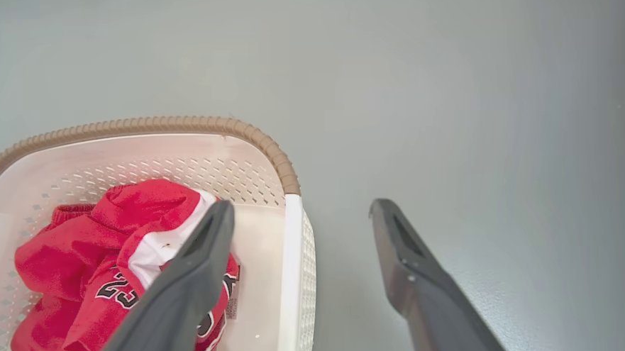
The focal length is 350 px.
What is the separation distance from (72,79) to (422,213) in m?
0.562

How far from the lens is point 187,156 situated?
0.285 m

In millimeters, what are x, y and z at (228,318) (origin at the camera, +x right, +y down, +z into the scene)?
(-75, 128, 304)

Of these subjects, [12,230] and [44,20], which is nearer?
[12,230]

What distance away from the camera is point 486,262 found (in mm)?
299

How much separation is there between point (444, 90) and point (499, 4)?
4.85 inches

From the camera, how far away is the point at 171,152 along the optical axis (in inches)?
11.19

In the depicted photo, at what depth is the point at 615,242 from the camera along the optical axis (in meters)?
0.283

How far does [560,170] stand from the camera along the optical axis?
31.3 cm

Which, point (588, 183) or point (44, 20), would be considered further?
point (44, 20)

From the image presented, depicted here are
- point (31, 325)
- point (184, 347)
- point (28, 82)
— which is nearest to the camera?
point (184, 347)

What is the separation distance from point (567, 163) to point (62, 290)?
441mm

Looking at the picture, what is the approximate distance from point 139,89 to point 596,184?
53.6 centimetres

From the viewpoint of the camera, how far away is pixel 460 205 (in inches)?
12.65

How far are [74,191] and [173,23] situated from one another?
326 mm

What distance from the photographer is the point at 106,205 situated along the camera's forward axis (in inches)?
11.42

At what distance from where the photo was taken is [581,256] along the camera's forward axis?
0.286 m

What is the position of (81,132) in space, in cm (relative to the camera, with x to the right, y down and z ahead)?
(-18.6, -3.5, 26.6)

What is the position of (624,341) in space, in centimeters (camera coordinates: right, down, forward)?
(22.9, 12.2, 25.8)

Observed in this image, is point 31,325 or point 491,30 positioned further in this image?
point 491,30

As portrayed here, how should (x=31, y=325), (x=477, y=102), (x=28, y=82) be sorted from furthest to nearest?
(x=28, y=82) > (x=477, y=102) > (x=31, y=325)

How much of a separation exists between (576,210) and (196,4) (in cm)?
54.0

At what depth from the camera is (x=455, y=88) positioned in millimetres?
366
